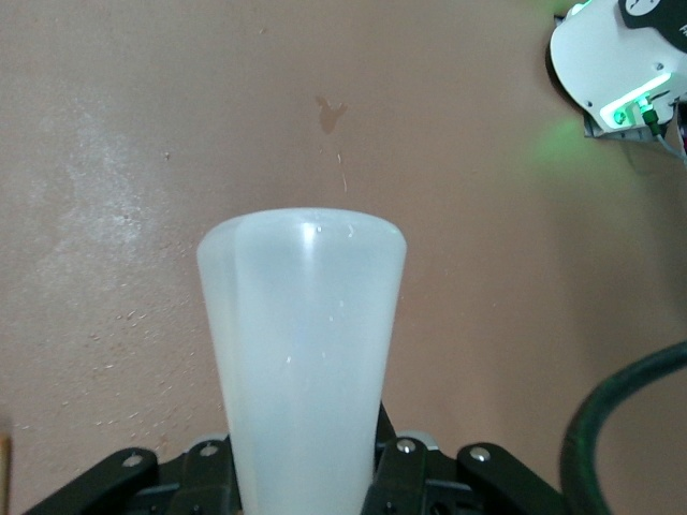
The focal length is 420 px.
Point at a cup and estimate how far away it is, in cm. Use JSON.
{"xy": [302, 281], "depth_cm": 10.7}
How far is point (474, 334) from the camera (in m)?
0.401
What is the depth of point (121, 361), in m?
0.288
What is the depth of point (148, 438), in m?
0.283
